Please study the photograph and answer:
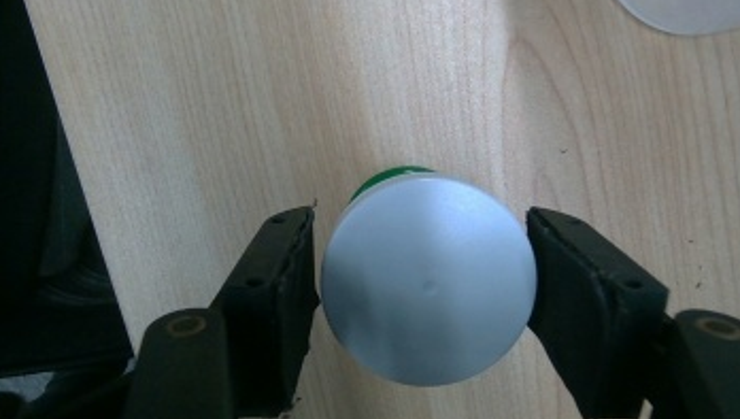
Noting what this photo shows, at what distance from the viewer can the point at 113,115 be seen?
0.441ft

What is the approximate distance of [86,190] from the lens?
13.8cm

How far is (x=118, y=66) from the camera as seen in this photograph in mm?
133

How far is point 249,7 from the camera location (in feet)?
0.425

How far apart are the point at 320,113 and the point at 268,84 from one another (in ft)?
0.055

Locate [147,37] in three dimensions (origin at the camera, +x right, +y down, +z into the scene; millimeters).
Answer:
(-63, -49, 131)

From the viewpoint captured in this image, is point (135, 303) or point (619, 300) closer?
point (619, 300)

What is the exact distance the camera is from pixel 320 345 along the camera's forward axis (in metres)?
0.142

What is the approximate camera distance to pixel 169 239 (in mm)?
139

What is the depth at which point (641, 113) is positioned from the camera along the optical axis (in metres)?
0.131

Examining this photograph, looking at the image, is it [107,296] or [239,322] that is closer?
[239,322]

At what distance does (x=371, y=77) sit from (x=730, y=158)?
0.108 metres

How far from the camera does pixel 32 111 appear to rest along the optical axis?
0.663 feet

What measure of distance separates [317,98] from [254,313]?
0.078m

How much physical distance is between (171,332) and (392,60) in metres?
0.094

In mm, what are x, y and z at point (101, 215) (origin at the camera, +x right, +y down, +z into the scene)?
(-80, 2, 138)

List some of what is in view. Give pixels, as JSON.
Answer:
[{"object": "silver-capped cylinder", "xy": [428, 294]}]

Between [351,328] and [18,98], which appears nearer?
[351,328]
